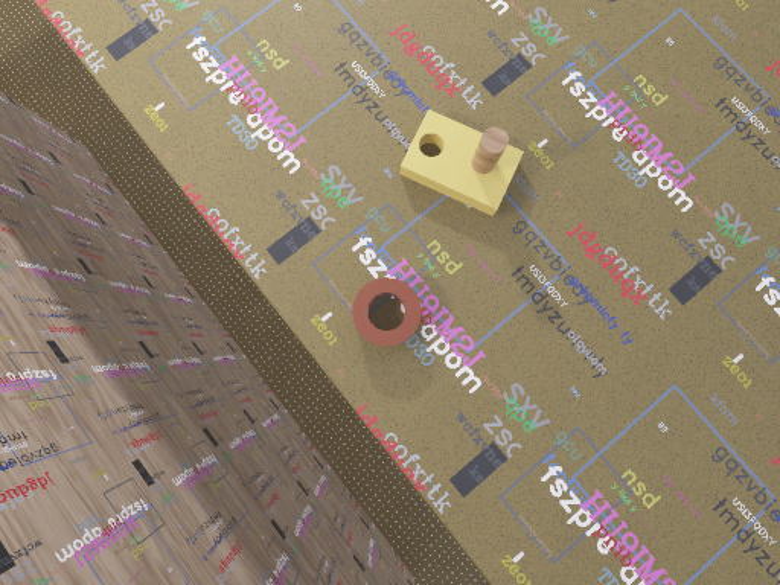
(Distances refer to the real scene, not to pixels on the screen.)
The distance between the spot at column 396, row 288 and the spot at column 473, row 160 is 13 centimeters.
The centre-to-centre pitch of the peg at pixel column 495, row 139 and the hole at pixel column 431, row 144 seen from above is 5 centimeters.
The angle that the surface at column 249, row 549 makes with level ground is 90 degrees.
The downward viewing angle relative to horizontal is 83 degrees.
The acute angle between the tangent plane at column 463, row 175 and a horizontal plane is 0 degrees.
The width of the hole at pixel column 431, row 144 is 2 centimeters.
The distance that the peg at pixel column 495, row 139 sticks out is 4 centimeters.
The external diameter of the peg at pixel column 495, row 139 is 2 centimeters.
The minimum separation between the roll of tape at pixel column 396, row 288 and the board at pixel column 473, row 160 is 9 centimeters.
